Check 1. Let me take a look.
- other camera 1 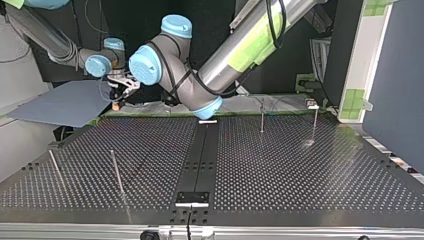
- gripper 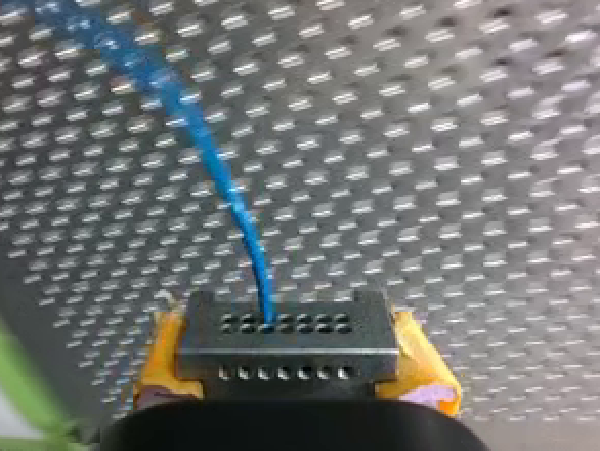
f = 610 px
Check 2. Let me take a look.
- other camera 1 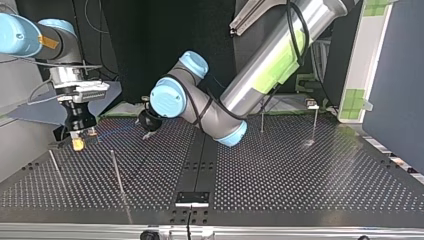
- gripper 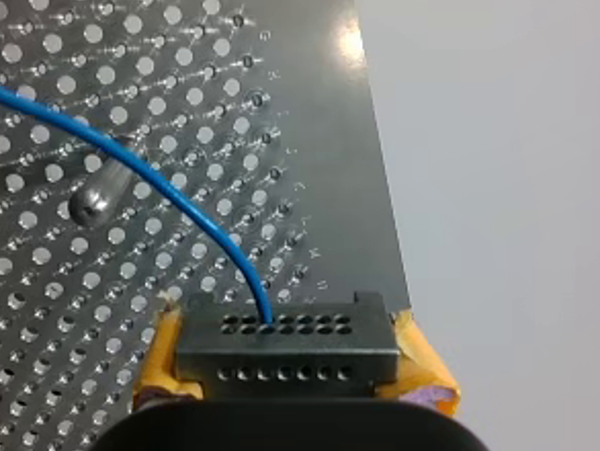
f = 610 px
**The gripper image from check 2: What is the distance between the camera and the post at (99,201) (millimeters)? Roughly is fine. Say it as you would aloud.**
one hundred seventy-two millimetres

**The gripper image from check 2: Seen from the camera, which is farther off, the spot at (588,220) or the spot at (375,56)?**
the spot at (588,220)

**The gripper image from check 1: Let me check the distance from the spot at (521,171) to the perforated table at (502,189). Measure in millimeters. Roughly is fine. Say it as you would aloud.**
twelve millimetres

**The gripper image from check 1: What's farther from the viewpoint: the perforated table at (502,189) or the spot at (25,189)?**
the spot at (25,189)

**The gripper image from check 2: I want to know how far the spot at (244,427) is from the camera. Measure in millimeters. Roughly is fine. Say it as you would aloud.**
eighty-two millimetres

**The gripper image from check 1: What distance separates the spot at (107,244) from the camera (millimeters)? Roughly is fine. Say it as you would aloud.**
three hundred forty-eight millimetres

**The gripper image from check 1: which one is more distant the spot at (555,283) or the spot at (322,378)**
the spot at (555,283)

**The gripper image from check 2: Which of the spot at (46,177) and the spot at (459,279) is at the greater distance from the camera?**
the spot at (459,279)

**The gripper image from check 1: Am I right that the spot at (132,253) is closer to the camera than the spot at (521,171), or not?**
no

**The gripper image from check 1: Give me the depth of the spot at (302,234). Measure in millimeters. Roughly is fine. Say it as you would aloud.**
three hundred twenty-two millimetres

